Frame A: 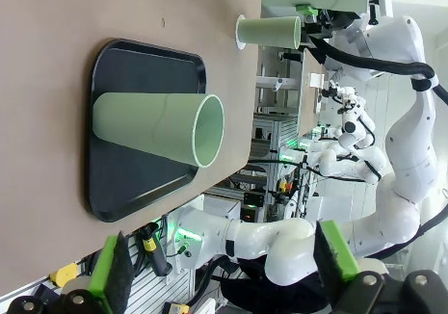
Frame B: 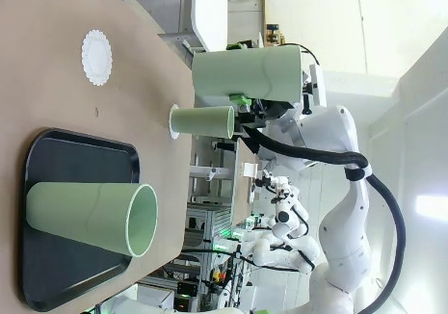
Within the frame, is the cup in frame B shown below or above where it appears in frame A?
below
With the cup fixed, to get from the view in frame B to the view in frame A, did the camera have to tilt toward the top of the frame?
no
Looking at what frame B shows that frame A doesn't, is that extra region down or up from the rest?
up
